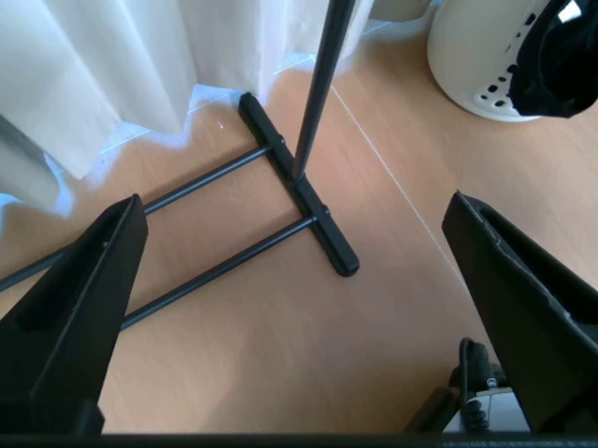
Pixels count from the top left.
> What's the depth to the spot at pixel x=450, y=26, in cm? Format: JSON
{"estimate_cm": 76.1}
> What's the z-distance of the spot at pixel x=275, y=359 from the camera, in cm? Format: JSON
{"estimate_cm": 69.6}
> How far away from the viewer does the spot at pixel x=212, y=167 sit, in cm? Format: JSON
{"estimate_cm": 78.5}
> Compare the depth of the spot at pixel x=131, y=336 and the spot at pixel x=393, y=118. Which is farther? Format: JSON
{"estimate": "spot at pixel x=393, y=118"}
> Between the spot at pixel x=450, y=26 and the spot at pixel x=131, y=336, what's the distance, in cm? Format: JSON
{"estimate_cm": 79.4}
